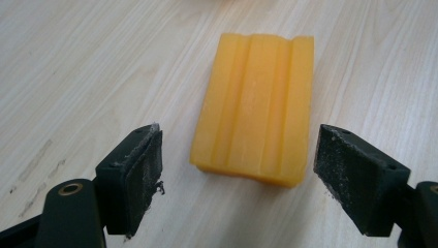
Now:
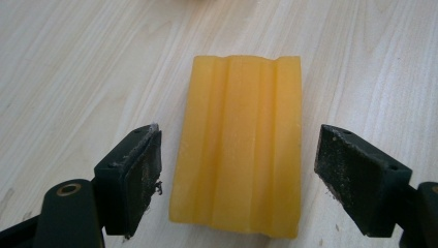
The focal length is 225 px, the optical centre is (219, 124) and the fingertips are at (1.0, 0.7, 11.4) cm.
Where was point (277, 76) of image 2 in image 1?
[292, 52]
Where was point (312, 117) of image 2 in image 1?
[319, 103]
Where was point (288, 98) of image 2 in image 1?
[301, 70]
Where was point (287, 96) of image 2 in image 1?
[300, 68]
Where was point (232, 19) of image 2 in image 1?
[255, 11]
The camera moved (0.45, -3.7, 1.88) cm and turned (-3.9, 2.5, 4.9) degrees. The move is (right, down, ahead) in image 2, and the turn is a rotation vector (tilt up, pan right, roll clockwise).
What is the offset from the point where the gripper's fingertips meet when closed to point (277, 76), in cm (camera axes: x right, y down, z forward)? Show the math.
In image 1: (292, 52)
Lens distortion: small
With the camera's turn undone = (292, 52) rotated by (3.9, -2.5, -4.9) degrees = (276, 30)
Shift in y = 30 - 76 = -46 px
Pixels from centre = 30 - 124 = -94 px
Depth = (focal length × move down - pixels from centre × move ahead) / shift = (225 × (-3.7) - (-94) × 1.88) / (-46) = (-832.5 - (-176.72)) / (-46) = -655.78 / (-46) = 14.3 cm
Right of the camera = (x - centre x) × depth / focal length = (277 - 219) × 14.3 / 225 = 3.7 cm
Down from the camera = (y - centre y) × depth / focal length = (76 - 124) × 14.3 / 225 = -3.1 cm
From the fingertips = (right, down, depth) - fingertips = (3.7, -3.1, 14.3) - (1.0, 0.7, 11.4) = (2.7, -3.8, 2.9) cm
Between the fingers? no
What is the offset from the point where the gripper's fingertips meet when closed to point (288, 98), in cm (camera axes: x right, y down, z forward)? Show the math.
In image 1: (301, 70)
Lens distortion: small
With the camera's turn undone = (301, 70) rotated by (3.9, -2.5, -4.9) degrees = (286, 48)
Shift in y = 48 - 98 = -50 px
Pixels from centre = 48 - 124 = -76 px
Depth = (focal length × move down - pixels from centre × move ahead) / shift = (225 × (-3.7) - (-76) × 1.88) / (-50) = (-832.5 - (-142.88)) / (-50) = -689.62 / (-50) = 13.8 cm
Right of the camera = (x - centre x) × depth / focal length = (288 - 219) × 13.8 / 225 = 4.2 cm
Down from the camera = (y - centre y) × depth / focal length = (98 - 124) × 13.8 / 225 = -1.6 cm
From the fingertips = (right, down, depth) - fingertips = (4.2, -1.6, 13.8) - (1.0, 0.7, 11.4) = (3.2, -2.3, 2.4) cm
Between the fingers? no
